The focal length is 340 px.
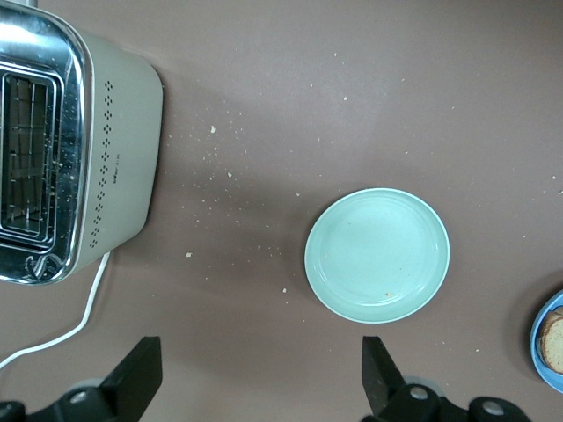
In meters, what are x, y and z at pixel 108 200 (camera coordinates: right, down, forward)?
(-0.184, -0.015, 0.355)

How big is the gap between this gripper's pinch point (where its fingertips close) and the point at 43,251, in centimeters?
26.4

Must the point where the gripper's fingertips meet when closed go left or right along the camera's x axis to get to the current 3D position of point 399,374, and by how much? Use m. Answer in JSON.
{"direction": "right", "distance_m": 0.051}

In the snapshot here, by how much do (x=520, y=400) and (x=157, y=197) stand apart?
0.64m

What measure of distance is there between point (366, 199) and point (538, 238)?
0.25m

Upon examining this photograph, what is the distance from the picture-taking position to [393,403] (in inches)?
3.99

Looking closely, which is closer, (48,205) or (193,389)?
(48,205)

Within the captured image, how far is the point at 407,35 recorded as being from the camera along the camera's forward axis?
1.396 feet

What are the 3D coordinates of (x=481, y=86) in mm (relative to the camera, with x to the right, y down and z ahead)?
(254, -165, 435)

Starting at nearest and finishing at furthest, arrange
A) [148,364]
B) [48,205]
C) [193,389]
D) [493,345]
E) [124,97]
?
1. [148,364]
2. [48,205]
3. [124,97]
4. [493,345]
5. [193,389]

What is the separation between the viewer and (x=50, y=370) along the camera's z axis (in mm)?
561

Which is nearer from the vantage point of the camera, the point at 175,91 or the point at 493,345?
the point at 175,91

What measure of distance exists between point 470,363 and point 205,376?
41.9 centimetres

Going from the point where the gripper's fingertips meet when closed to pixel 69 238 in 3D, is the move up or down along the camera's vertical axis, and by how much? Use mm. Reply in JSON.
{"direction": "up", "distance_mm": 40}

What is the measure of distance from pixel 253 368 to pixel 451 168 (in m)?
0.42

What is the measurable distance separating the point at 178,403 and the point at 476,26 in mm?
706

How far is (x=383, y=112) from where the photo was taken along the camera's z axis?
0.45m

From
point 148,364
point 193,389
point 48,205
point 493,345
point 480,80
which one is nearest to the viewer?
point 148,364

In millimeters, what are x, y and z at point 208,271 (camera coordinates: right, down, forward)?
(-112, 84, 509)

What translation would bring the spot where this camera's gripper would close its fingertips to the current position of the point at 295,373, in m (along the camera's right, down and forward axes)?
(0.028, 0.191, 0.378)

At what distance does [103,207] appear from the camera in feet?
1.14

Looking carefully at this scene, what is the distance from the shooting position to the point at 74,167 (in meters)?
0.30

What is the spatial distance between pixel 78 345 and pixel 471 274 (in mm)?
620

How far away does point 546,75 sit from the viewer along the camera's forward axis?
1.408 feet

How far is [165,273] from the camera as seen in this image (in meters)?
0.51

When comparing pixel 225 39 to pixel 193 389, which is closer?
pixel 225 39

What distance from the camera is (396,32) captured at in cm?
42.5
